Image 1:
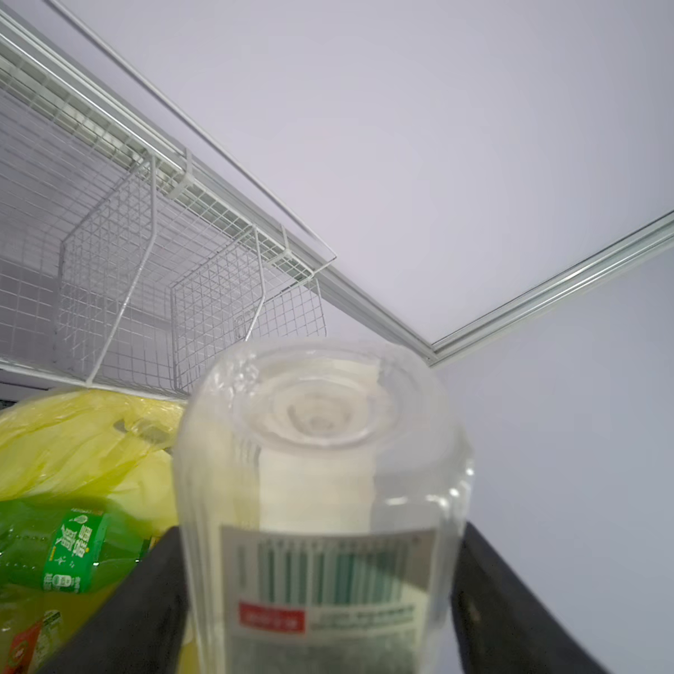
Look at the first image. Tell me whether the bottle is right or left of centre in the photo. left
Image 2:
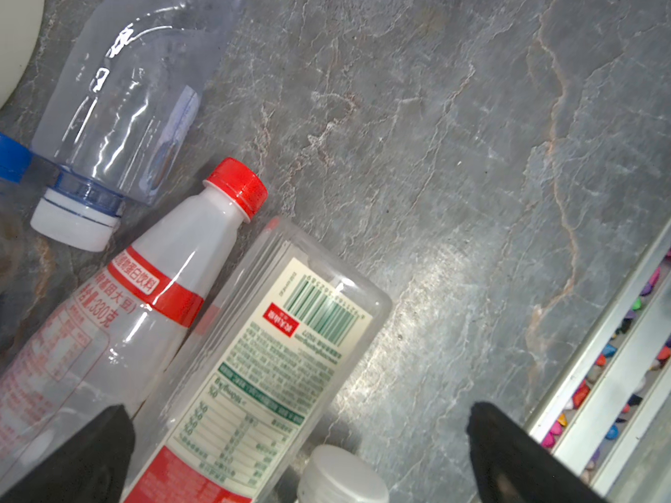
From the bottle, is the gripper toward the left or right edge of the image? right
